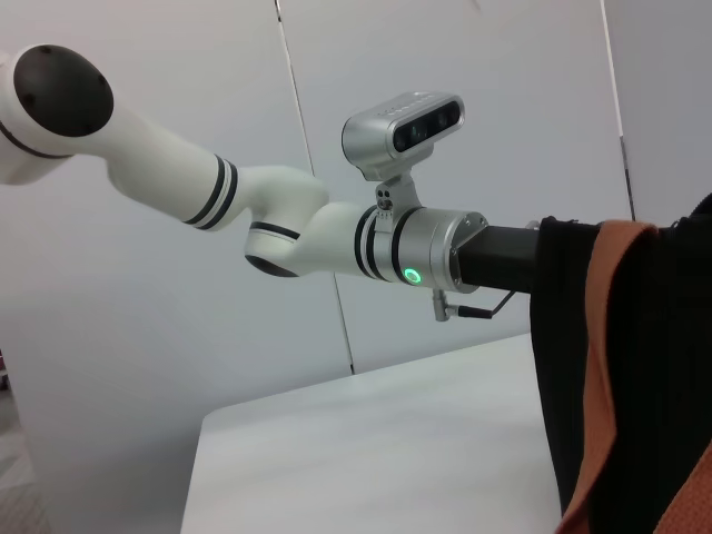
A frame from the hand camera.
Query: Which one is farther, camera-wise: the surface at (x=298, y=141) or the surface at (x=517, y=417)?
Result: surface at (x=298, y=141)
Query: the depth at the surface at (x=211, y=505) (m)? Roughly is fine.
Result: 0.57
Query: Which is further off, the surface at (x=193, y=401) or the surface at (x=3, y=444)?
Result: surface at (x=3, y=444)
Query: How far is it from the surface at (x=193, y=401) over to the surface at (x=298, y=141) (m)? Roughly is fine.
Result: 0.35
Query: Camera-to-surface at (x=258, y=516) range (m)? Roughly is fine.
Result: 0.53
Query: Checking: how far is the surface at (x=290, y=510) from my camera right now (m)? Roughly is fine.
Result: 0.53
